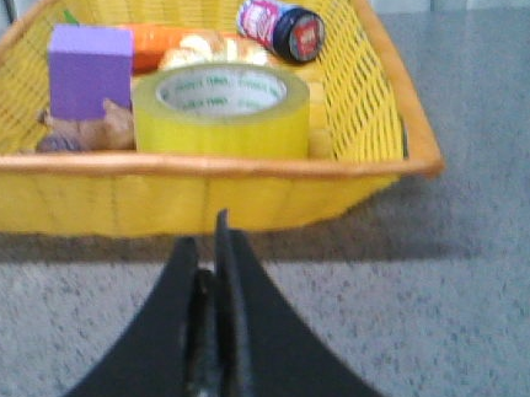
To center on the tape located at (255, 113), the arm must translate right.
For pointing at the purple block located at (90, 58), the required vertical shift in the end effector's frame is down.
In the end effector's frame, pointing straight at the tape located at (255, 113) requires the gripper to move down.
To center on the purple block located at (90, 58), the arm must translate left.
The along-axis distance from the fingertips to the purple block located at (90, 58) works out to 32 centimeters.
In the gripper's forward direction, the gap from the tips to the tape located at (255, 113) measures 22 centimeters.
